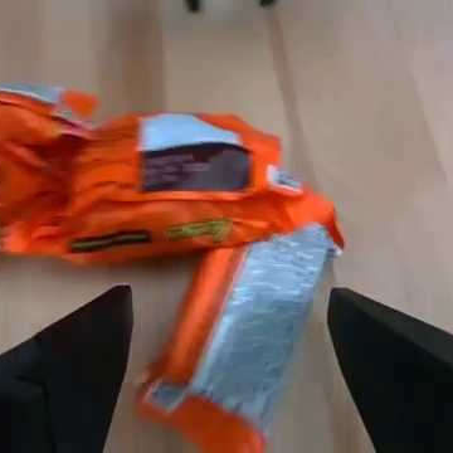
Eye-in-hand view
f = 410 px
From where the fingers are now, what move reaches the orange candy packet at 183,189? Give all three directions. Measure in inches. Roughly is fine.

Left 1 inch, then up 1 inch, then forward 0 inches

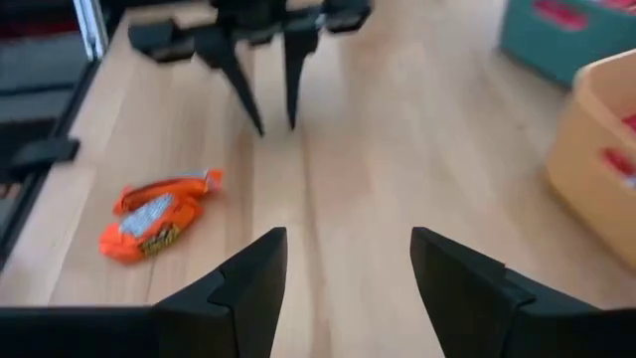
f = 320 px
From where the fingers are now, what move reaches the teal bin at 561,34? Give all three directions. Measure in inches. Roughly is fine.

Right 8 inches, then up 3 inches, then forward 8 inches

